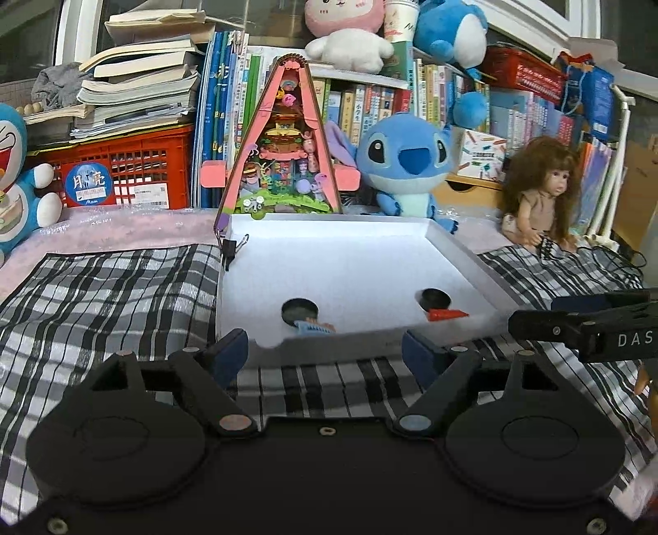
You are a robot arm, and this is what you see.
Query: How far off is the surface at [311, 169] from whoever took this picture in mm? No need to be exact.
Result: 398 mm
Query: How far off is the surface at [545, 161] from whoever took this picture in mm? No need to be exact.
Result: 451 mm
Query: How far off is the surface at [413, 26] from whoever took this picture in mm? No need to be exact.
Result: 459 mm
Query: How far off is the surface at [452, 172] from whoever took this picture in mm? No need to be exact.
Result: 564 mm
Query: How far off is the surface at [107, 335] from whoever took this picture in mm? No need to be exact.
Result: 212 mm
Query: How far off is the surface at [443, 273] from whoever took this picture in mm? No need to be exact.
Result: 373 mm
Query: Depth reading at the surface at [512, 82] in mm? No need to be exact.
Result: 514 mm
